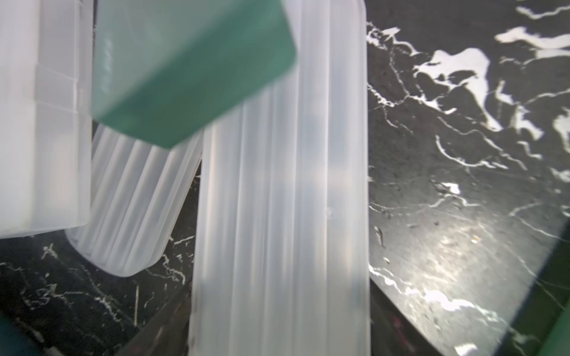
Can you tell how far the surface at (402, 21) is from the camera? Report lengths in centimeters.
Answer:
12.7 centimeters
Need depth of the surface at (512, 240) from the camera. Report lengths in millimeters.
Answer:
113 millimeters
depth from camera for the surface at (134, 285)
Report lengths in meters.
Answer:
0.151 meters
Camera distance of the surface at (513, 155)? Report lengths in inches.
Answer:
4.5 inches
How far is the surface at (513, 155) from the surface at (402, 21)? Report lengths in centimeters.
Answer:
10.0 centimeters
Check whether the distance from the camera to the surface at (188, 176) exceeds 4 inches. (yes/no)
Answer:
yes
